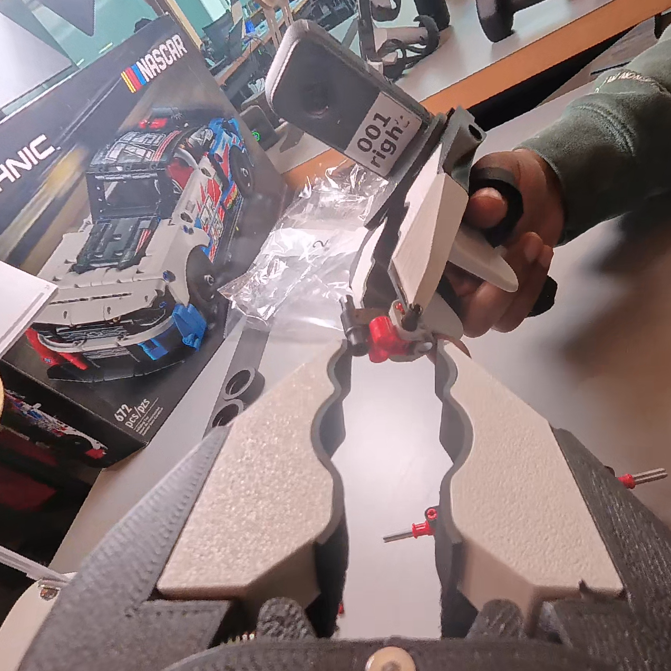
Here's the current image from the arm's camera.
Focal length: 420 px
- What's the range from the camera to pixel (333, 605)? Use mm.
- 229mm from the camera.
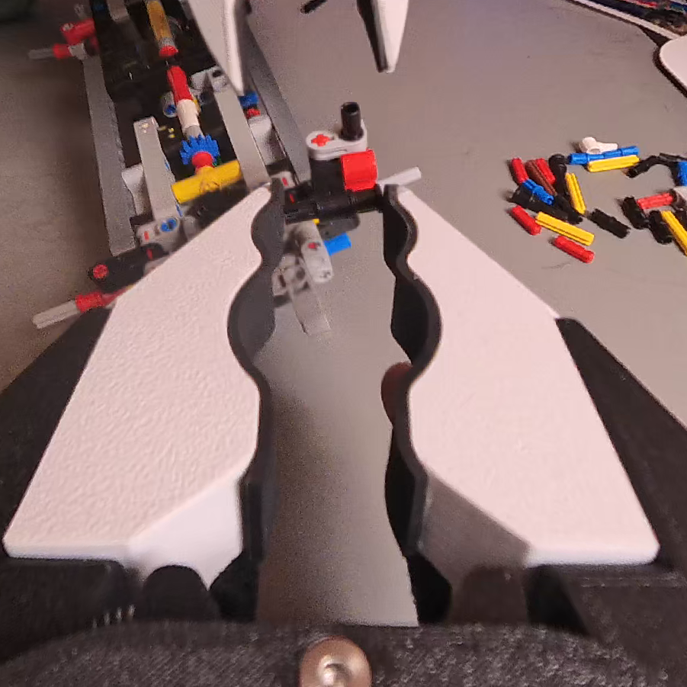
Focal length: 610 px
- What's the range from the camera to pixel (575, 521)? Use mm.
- 70mm from the camera.
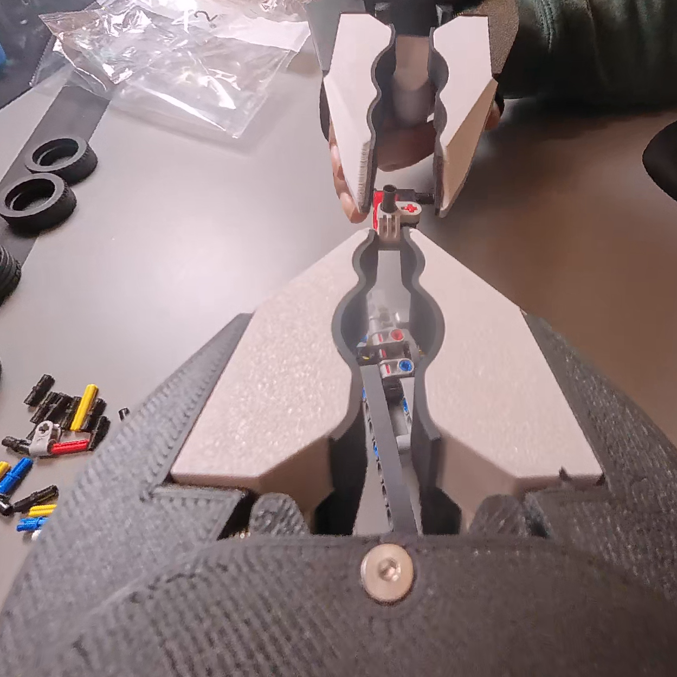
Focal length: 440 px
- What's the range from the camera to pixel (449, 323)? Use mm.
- 92mm from the camera.
